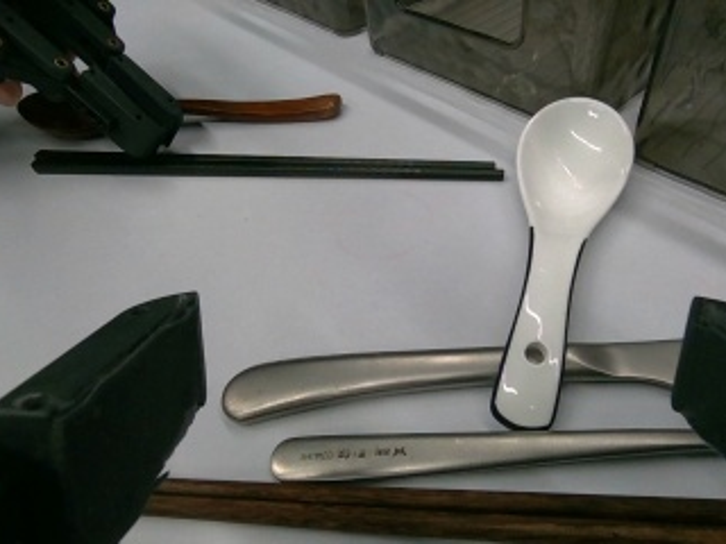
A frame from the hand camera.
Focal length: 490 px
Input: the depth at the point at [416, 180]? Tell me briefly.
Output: The estimated depth of the point at [416, 180] from the camera is 8.3in.
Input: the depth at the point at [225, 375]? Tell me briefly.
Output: The estimated depth of the point at [225, 375] from the camera is 6.4in.
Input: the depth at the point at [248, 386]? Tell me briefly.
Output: The estimated depth of the point at [248, 386] from the camera is 6.0in.
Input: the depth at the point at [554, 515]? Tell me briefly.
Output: The estimated depth of the point at [554, 515] from the camera is 4.5in.
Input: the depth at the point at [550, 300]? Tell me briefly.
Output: The estimated depth of the point at [550, 300] from the camera is 5.6in.
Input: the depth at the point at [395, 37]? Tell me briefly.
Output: The estimated depth of the point at [395, 37] from the camera is 10.6in.
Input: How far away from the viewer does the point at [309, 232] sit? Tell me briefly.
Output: The range from the camera to the point at [309, 232] is 7.8in.
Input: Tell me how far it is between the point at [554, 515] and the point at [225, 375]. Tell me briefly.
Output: A straight line from the point at [554, 515] to the point at [225, 375] would be 4.1in long.
